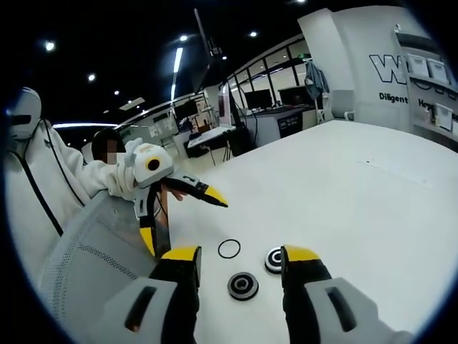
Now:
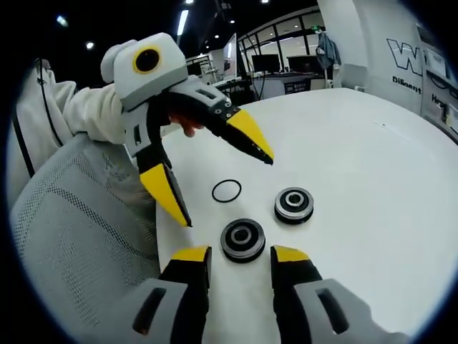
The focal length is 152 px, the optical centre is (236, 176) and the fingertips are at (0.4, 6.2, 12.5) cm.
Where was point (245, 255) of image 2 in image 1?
[245, 295]
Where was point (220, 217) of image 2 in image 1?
[226, 269]
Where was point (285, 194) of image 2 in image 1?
[272, 253]
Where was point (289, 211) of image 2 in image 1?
[275, 266]
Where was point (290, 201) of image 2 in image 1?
[275, 258]
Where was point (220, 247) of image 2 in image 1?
[227, 291]
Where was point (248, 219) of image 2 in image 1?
[246, 272]
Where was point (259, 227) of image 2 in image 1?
[254, 278]
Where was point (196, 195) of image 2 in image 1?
[205, 251]
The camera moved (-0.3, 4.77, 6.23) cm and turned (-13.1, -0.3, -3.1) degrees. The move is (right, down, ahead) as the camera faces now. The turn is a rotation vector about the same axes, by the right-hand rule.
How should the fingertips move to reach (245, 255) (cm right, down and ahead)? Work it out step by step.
Same point in image 1: (245, 295)
Lens distortion: too large to triangulate
Estimated depth ~ 11.8 cm
Right of the camera ~ 0.8 cm
Down from the camera ~ 6.8 cm
Offset = (right, down, depth) - fingertips = (0.8, 6.8, 11.8) - (0.4, 6.2, 12.5) = (0.4, 0.6, -0.7) cm
If I closed now, would that point be between the fingertips? yes
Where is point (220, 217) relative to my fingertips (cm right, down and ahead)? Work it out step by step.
Same point in image 1: (226, 269)
Lens distortion: too large to triangulate
Estimated depth ~ 17.7 cm
Right of the camera = (x - centre x) * depth / focal length = (220 - 236) * 17.7 / 152 = -1.9 cm
Down from the camera = (y - centre y) * depth / focal length = (217 - 176) * 17.7 / 152 = 4.8 cm
Offset = (right, down, depth) - fingertips = (-1.9, 4.8, 17.7) - (0.4, 6.2, 12.5) = (-2.3, -1.4, 5.2) cm
If I closed now, would that point be between the fingertips? no
